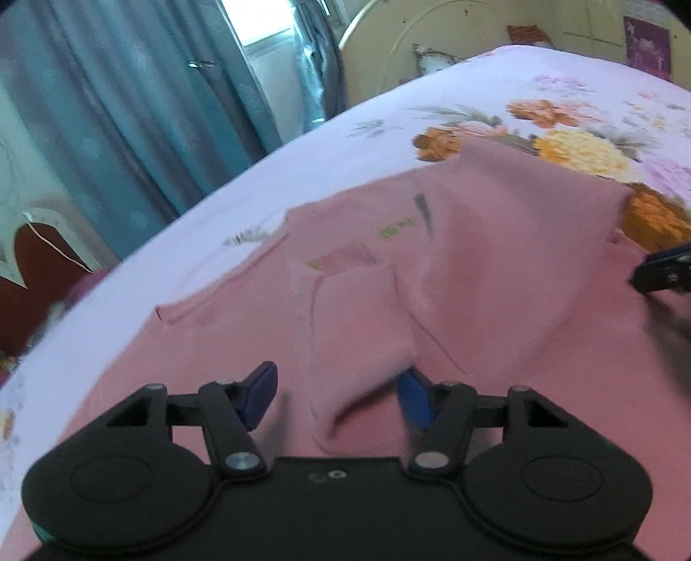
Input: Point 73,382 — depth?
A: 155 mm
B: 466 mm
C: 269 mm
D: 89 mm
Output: C
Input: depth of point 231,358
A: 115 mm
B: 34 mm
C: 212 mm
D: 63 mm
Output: C
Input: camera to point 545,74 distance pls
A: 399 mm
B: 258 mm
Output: A
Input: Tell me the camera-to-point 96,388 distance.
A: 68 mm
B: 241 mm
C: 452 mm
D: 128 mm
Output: B
